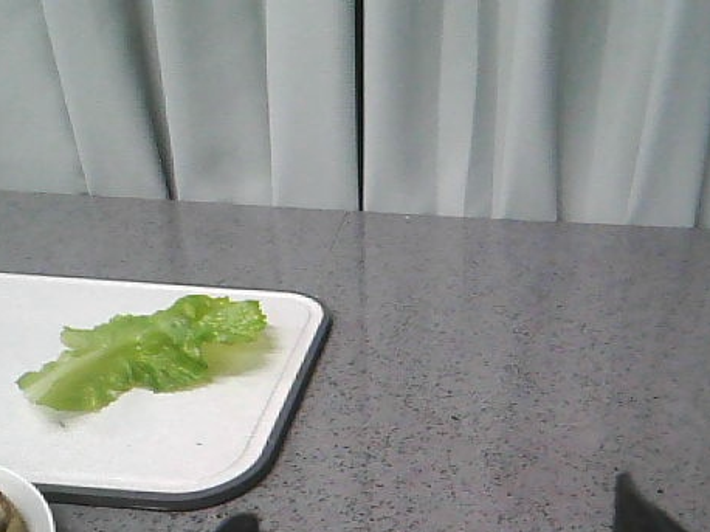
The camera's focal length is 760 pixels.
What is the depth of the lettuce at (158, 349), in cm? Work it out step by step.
Real span ~ 15.1 cm
Endpoints: (20, 386), (265, 321)
Span in pixels = sqrt((265 - 20)**2 + (386 - 321)**2) = 253 px
Depth = focal length * real span / span in pixels = 760 * 15.1 / 253 = 45.4 cm
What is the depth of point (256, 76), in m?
0.75
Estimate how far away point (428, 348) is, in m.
0.55
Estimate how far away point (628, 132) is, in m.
0.75
